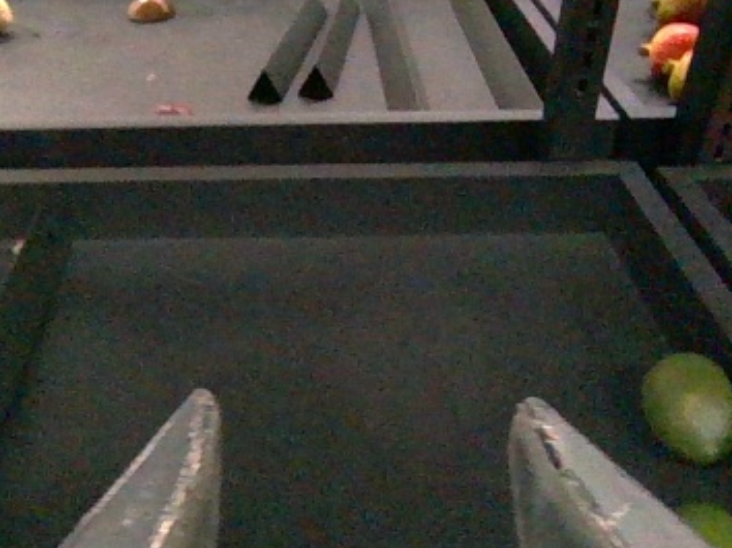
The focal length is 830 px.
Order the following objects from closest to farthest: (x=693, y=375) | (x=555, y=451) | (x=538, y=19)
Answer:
1. (x=555, y=451)
2. (x=693, y=375)
3. (x=538, y=19)

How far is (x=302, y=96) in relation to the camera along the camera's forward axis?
1094mm

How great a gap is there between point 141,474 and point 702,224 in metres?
0.77

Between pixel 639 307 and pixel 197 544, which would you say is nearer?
pixel 197 544

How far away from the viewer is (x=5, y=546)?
0.54 meters

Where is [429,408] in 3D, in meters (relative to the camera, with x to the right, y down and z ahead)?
(0.048, 0.106, 0.662)

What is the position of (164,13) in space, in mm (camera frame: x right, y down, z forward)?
(-340, -439, 1345)

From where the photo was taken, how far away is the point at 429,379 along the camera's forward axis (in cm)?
68.8

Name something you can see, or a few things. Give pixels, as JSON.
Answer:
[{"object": "dark shelf tray", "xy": [360, 336]}]

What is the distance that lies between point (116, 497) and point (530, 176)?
783 mm

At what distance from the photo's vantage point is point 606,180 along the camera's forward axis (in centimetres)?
83.7

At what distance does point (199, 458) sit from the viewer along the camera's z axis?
0.09 meters

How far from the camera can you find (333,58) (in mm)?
1162

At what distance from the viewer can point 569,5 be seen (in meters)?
0.77

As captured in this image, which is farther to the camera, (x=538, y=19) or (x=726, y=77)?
(x=538, y=19)

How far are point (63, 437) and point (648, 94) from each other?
0.87 meters

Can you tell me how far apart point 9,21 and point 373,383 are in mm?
979

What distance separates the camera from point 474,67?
116.8 cm
